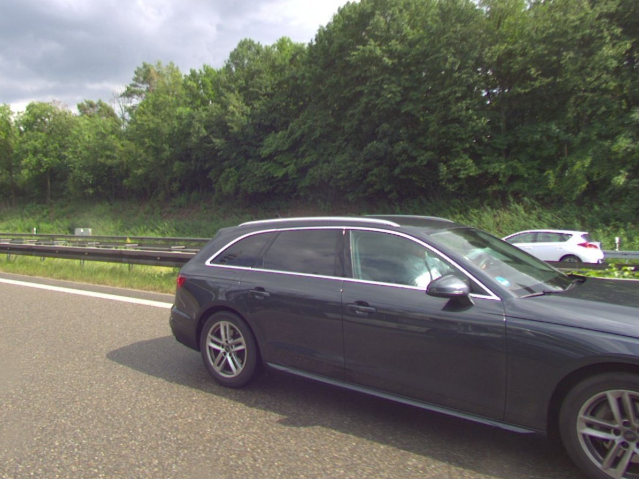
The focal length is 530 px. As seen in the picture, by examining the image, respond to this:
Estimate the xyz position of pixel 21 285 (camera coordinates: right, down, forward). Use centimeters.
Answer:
(-651, 102, 1094)

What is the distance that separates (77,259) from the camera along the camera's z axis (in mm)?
12178

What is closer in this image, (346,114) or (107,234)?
(346,114)

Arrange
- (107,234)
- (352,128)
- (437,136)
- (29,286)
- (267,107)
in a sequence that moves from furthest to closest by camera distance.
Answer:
(107,234) → (267,107) → (352,128) → (437,136) → (29,286)

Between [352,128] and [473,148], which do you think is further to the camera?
[352,128]

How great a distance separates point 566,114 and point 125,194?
1728 inches

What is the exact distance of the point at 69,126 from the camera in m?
64.2

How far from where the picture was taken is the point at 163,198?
2081 inches

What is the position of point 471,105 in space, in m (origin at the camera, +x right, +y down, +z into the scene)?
(9.17, -8.01, 34.09)

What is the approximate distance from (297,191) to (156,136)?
19.2 meters

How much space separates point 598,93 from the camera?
1297 inches

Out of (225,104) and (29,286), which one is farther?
(225,104)

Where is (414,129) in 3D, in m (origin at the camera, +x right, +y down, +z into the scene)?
(6.16, -7.16, 36.48)

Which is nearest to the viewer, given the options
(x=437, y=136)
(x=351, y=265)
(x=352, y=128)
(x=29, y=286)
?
(x=351, y=265)

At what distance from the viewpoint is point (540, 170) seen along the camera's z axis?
35392 millimetres

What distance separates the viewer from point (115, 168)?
54.7 meters

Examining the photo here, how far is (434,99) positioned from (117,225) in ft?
105

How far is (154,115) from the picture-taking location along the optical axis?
56301 mm

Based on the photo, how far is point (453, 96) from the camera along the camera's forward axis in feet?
113

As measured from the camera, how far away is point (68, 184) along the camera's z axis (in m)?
64.5

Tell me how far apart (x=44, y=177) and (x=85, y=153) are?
1467 cm

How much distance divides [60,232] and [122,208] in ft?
23.3

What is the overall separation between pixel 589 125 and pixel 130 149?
4082 cm
